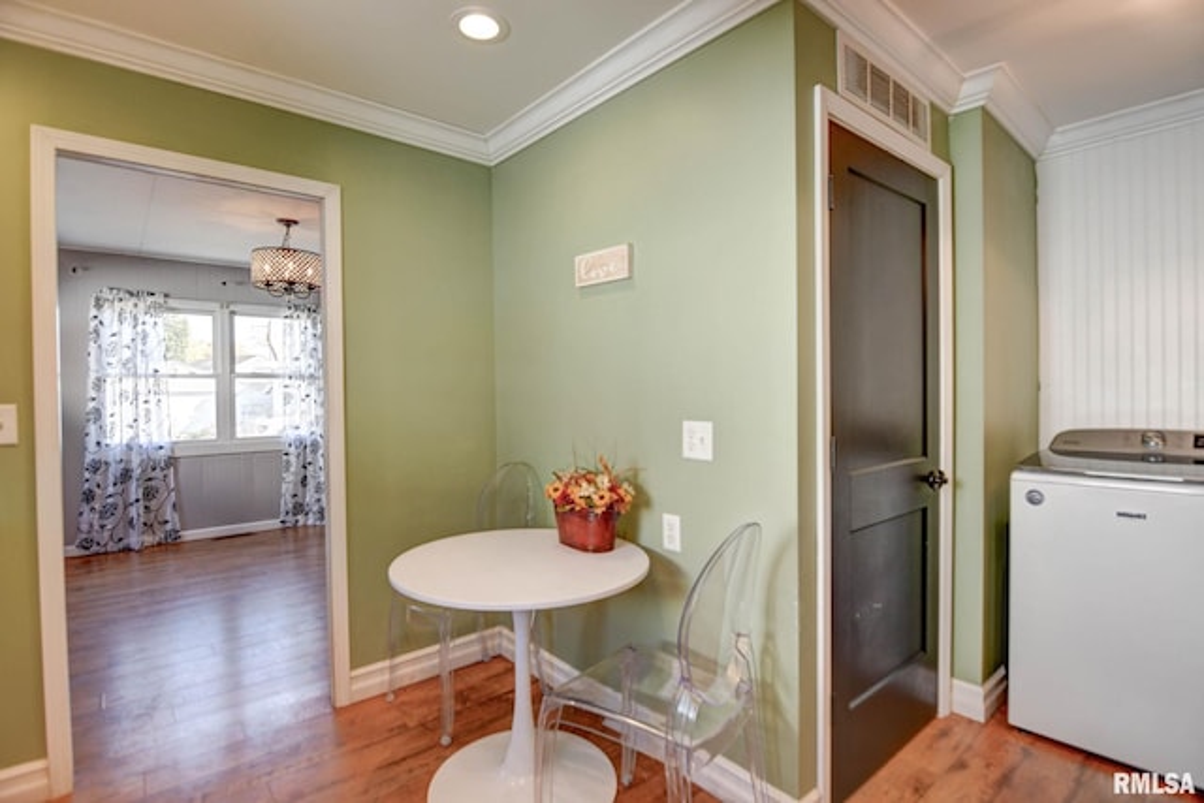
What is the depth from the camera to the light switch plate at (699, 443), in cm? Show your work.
Edge pixels: (697, 420), (697, 460)
Actual span across the line of sight ≈ 13.4 cm
Span in pixels = 460 − 420 = 40 px
Focal length ≈ 600 px
Depth = focal length × actual span ÷ span in pixels = 600 × 13.4 ÷ 40 = 201.0 cm
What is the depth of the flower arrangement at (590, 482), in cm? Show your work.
Edge pixels: (545, 485), (636, 493)
Actual span across the line of sight ≈ 31.7 cm
Span in pixels = √((636 − 545)² + (493 − 485)²) = 91 px
Depth = focal length × actual span ÷ span in pixels = 600 × 31.7 ÷ 91 = 209.0 cm
